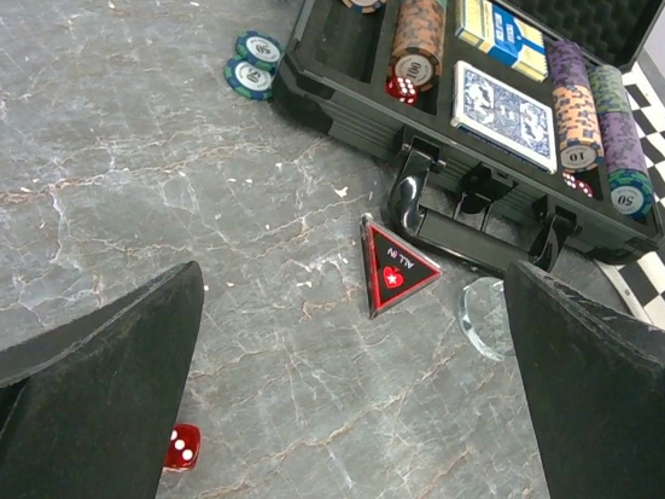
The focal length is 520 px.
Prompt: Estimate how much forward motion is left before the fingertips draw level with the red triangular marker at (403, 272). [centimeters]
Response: 10.4

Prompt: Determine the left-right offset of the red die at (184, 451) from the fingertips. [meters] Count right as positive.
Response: -0.074

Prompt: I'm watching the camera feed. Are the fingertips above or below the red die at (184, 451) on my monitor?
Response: above

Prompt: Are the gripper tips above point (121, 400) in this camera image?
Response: yes

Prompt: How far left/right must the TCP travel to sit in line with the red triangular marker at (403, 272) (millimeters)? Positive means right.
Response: +30

